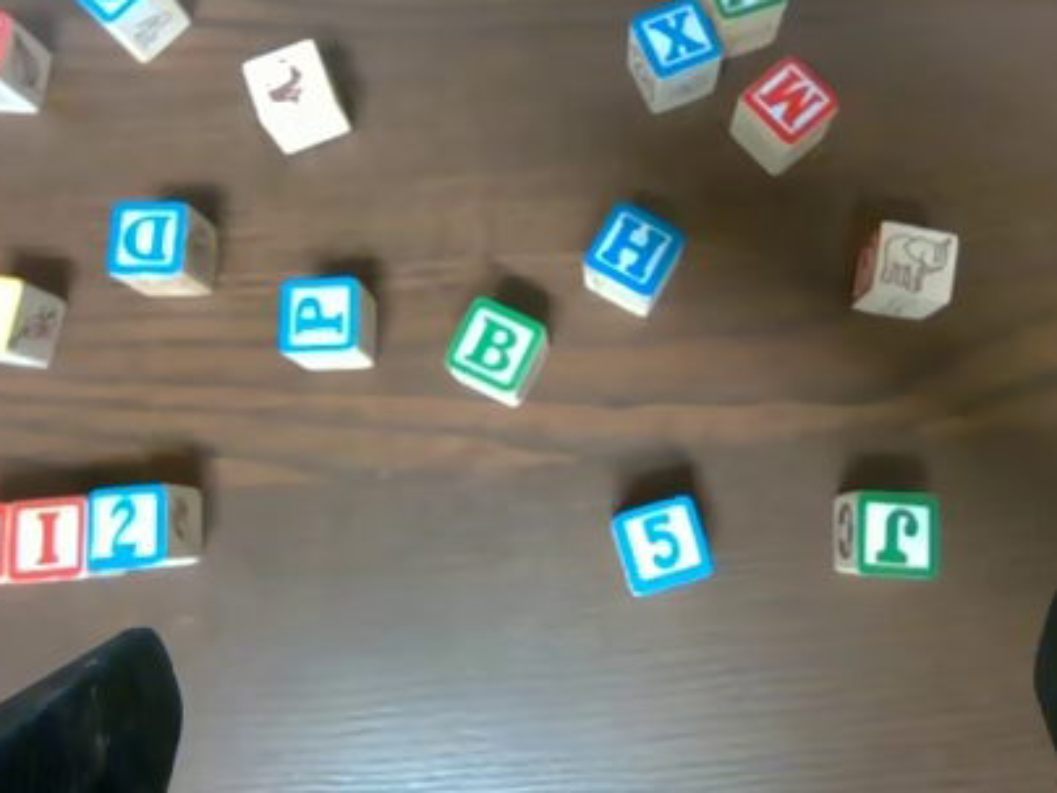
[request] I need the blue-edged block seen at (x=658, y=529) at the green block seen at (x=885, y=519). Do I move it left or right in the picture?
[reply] right
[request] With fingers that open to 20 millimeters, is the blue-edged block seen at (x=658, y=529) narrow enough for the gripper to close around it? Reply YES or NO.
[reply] NO
